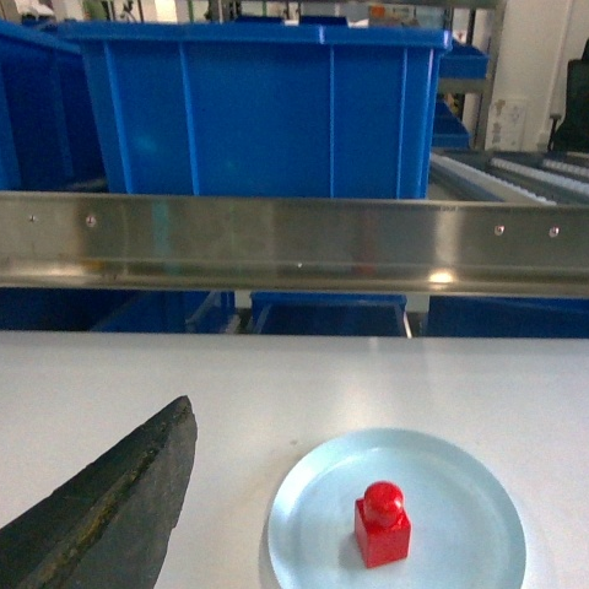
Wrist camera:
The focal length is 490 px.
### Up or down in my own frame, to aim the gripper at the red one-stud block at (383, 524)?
Down

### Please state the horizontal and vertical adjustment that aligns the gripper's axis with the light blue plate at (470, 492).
Right: 7.9 cm, then down: 25.7 cm

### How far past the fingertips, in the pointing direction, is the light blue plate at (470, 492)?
18.8 cm

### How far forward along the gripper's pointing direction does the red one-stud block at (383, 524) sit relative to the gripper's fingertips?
13.1 cm

